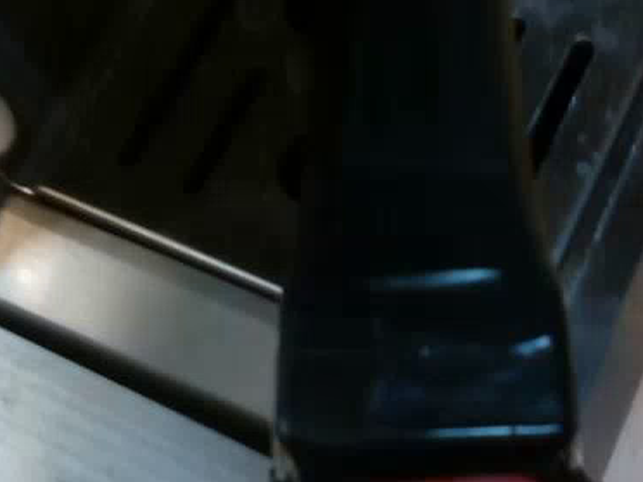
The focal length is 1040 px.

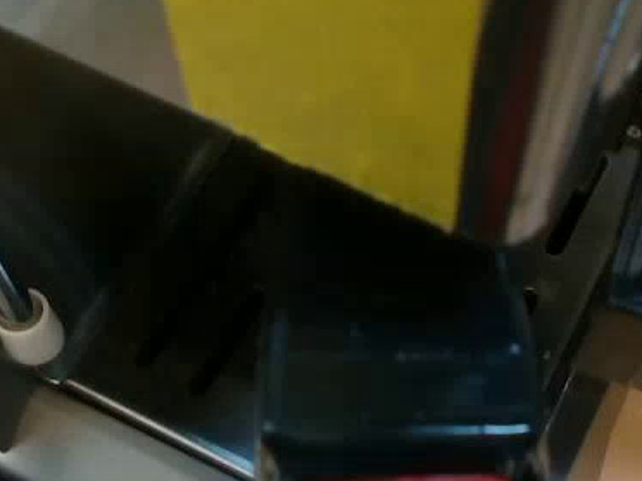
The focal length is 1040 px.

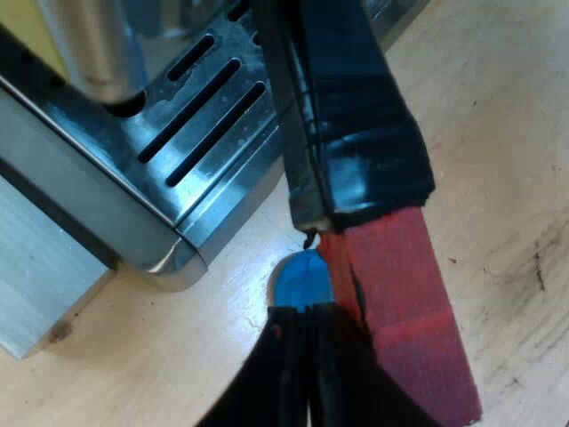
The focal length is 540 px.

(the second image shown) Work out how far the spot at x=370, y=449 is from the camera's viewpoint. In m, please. ~0.088 m
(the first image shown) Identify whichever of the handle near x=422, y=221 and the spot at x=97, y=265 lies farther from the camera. The spot at x=97, y=265
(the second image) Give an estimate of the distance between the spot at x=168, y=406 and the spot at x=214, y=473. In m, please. ~0.021 m
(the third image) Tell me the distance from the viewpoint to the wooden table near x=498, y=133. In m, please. ~0.352 m
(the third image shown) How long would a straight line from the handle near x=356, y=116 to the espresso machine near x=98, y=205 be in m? ~0.153 m
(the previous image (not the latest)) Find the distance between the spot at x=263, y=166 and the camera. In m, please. ~0.297 m
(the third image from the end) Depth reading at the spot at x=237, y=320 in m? ~0.214 m
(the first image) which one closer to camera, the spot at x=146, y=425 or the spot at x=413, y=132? The spot at x=413, y=132
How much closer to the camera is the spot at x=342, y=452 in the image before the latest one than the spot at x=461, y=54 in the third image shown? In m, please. 0.265 m
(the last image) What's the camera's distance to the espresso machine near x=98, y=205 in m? ~0.231 m
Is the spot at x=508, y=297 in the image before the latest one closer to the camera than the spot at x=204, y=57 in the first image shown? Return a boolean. True
